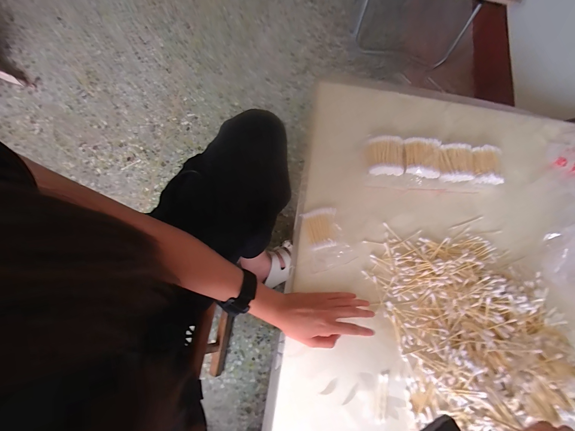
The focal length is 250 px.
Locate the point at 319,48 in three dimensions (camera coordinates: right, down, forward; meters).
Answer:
(0.136, -0.712, 1.082)

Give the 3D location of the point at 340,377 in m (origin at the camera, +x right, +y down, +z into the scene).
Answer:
(0.084, 0.258, 0.406)

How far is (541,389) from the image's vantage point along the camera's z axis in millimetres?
368

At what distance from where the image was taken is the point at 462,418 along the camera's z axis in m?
0.378

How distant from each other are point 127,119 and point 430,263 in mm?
1089

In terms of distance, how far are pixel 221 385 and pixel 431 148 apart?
818 mm

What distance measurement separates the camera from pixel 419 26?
41.39 inches

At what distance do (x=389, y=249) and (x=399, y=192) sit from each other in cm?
11.0

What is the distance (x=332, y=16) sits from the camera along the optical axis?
1.147 meters

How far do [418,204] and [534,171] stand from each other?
251mm

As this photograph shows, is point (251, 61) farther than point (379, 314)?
Yes

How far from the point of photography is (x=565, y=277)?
454 mm

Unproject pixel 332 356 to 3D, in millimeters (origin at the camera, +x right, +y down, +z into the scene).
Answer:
(73, 227, 411)

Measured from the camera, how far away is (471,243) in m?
0.458

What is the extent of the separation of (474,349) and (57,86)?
58.22 inches

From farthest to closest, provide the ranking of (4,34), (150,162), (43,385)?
(4,34) → (150,162) → (43,385)

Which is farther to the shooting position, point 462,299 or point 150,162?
point 150,162

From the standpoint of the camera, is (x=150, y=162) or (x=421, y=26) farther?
(x=421, y=26)

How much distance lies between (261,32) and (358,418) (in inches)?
50.95

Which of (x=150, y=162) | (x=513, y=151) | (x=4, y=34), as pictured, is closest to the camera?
(x=513, y=151)

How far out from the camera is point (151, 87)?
3.299 ft

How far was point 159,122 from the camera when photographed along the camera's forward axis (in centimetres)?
95.6

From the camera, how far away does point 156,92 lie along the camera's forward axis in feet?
3.261
